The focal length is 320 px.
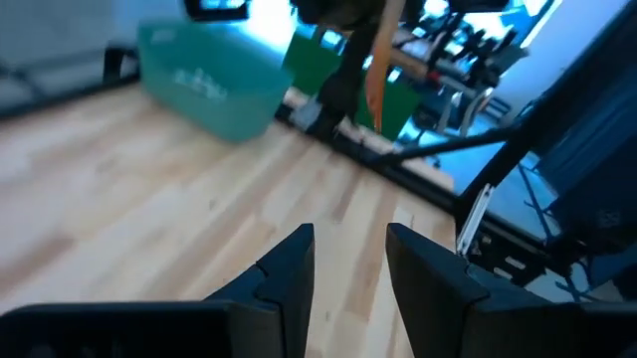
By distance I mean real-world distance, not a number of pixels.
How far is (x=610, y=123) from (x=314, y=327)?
3715 mm

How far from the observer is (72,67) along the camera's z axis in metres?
1.954

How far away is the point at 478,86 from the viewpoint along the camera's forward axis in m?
1.960

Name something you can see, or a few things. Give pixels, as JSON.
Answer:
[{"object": "orange handle", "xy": [376, 69]}]

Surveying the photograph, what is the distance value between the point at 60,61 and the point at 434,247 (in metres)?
2.592

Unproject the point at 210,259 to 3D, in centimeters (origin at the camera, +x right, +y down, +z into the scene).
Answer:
(-14.4, 10.0, 41.7)

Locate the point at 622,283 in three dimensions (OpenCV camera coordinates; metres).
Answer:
(2.293, 0.776, 2.435)

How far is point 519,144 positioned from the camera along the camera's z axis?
61.0 centimetres

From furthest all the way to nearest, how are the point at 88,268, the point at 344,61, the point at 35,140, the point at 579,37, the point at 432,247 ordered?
1. the point at 579,37
2. the point at 344,61
3. the point at 35,140
4. the point at 88,268
5. the point at 432,247

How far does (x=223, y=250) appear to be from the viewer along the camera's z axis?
435 millimetres

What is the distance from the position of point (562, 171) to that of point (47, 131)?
3.974 metres

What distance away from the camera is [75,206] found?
0.396 meters

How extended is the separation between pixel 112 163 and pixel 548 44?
4729 millimetres

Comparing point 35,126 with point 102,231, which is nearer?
point 102,231

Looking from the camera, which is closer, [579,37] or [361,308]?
[361,308]

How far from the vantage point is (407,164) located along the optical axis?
80.5 centimetres

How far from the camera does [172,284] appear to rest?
14.68 inches

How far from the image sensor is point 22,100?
472mm
